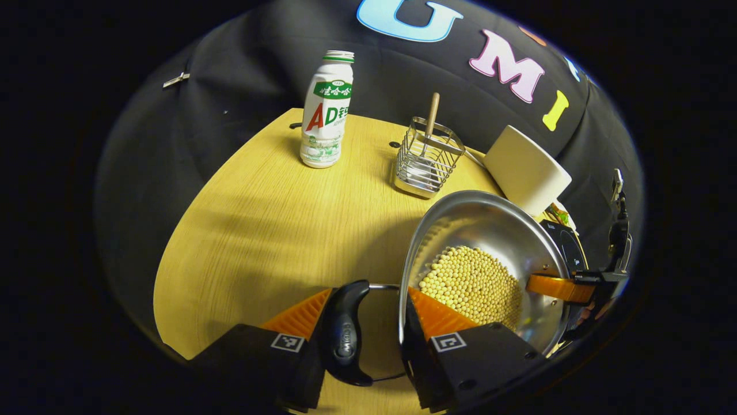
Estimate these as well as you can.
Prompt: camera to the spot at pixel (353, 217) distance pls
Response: 8.4 inches

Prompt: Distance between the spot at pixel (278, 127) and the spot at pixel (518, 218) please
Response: 18.8 inches

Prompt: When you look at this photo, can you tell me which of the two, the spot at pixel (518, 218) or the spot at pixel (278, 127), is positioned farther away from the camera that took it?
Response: The spot at pixel (278, 127)

